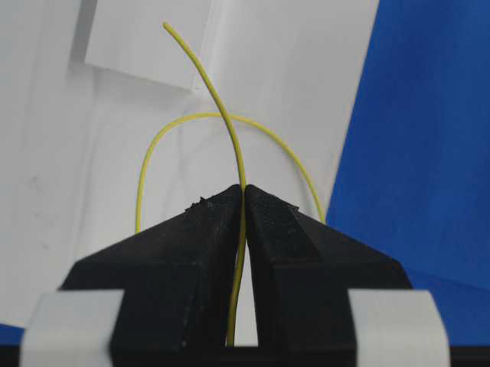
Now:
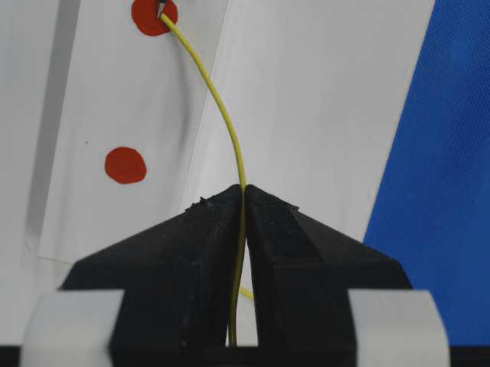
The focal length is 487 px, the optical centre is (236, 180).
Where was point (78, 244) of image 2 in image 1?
[116, 64]
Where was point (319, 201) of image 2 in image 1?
[316, 50]
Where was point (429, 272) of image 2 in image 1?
[411, 120]
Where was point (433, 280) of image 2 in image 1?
[416, 127]
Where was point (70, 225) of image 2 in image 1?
[110, 47]
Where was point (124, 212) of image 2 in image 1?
[155, 36]
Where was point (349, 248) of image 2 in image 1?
on the gripper
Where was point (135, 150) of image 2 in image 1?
out of view
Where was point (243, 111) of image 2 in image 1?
out of view
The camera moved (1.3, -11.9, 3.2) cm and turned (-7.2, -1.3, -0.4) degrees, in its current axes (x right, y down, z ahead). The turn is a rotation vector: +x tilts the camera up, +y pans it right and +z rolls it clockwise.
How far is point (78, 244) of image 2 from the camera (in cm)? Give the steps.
Match in image 1: (116, 64)
Lens distortion: small
Without the rotation = (116, 64) rotated by (7.2, 1.3, 0.4) degrees = (124, -3)
Disparity in y = -3 - 244 = -247 px
Pixels from centre = -3 - 180 = -183 px
Depth = (focal length · move down - pixels from centre · move ahead) / disparity = (487 · (-11.9) - (-183) · 3.2) / (-247) = (-5795.3 - (-585.6)) / (-247) = -5209.7 / (-247) = 21.1 cm
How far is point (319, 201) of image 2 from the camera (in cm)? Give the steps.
Match in image 1: (316, 50)
Lens distortion: small
Without the rotation = (316, 50) rotated by (7.2, 1.3, 0.4) degrees = (332, -18)
Disparity in y = -18 - 201 = -219 px
Pixels from centre = -18 - 180 = -198 px
Depth = (focal length · move down - pixels from centre · move ahead) / disparity = (487 · (-11.9) - (-198) · 3.2) / (-219) = (-5795.3 - (-633.6)) / (-219) = -5161.7 / (-219) = 23.6 cm
